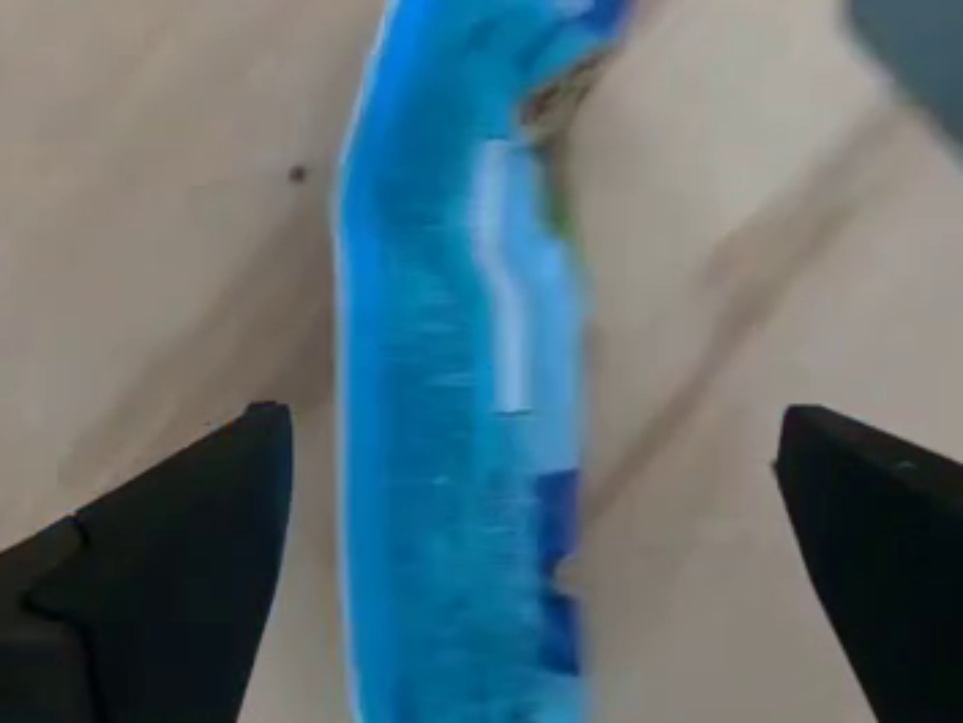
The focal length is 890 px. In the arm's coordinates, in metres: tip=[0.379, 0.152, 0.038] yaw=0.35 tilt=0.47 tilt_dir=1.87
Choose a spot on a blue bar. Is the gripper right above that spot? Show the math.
Blue bar: at (465, 339)
Spot straight below the gripper: (522, 430)
Gap right in the image ≈ -0.009 m
Gap up in the image ≈ 0.013 m
Image right, in the arm's axes = (cos(yaw), sin(yaw)) = (cos(0.35), sin(0.35)) = (0.939, 0.343)
Image up, in the arm's axes = (-sin(yaw), cos(yaw)) = (-0.343, 0.939)
Move = gap right × image right + gap up × image up = -0.009 × (0.939, 0.343) + 0.013 × (-0.343, 0.939) = (-0.013, 0.009) m
Goal = tip + move = (0.379, 0.152) + (-0.013, 0.009) = (0.366, 0.161) m
Distance to move = √((-0.013)² + 0.009²) = 0.016 m
Lined up (within 0.02 m)? 0.016 < 0.02, so yes
